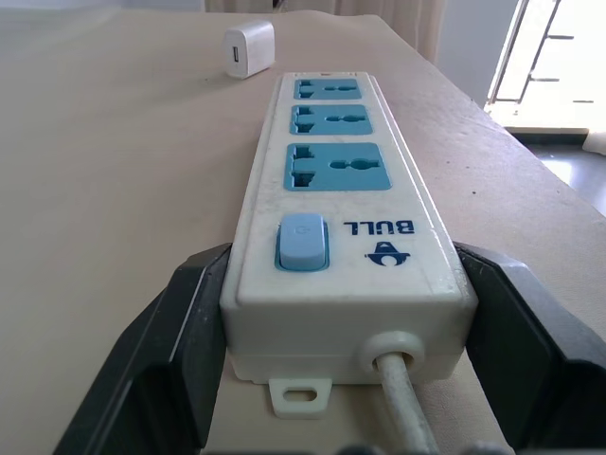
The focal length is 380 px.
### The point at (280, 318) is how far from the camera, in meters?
0.082

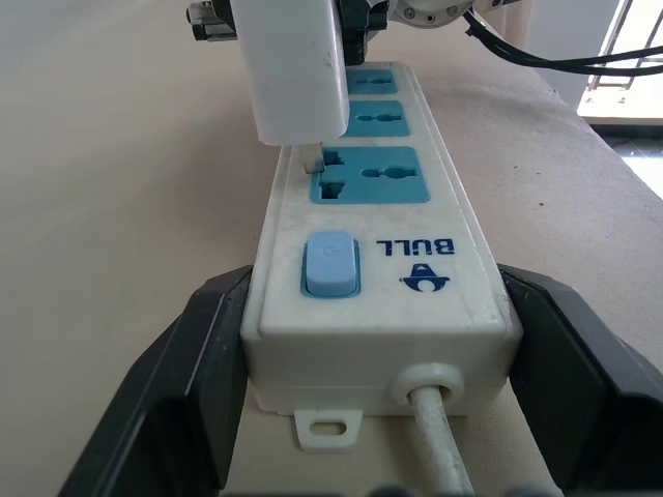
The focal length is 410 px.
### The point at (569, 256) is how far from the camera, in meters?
0.146

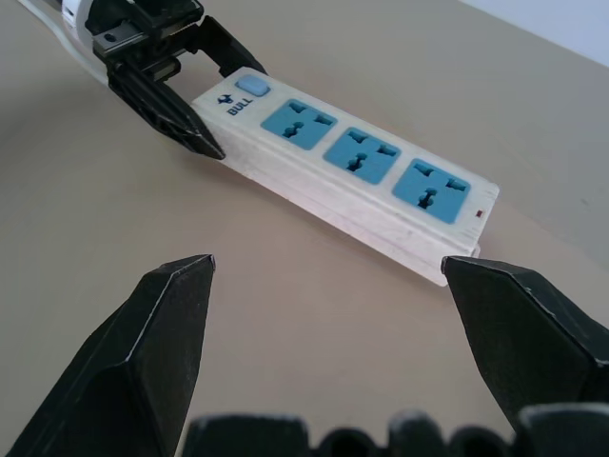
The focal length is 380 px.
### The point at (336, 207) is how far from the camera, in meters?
0.227

